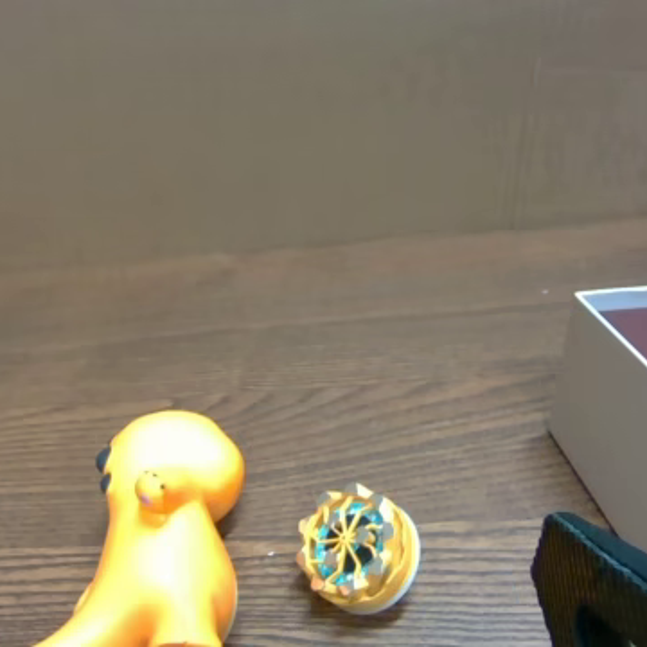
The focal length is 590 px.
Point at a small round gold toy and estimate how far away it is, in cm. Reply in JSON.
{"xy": [358, 556], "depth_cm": 24.6}
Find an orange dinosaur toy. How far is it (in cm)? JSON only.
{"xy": [159, 599], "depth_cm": 20.2}
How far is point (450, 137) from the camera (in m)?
0.551
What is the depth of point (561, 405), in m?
0.322
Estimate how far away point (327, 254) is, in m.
0.583
